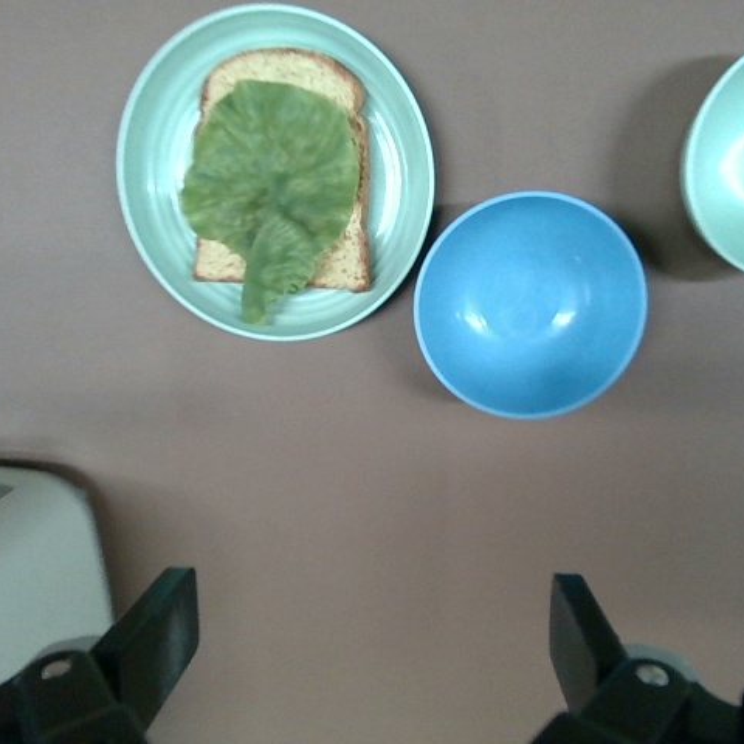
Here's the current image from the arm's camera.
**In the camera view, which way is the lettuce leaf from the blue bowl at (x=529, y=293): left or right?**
left

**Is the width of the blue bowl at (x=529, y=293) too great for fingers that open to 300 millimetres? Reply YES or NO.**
NO

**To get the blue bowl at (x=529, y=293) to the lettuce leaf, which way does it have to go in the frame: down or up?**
up

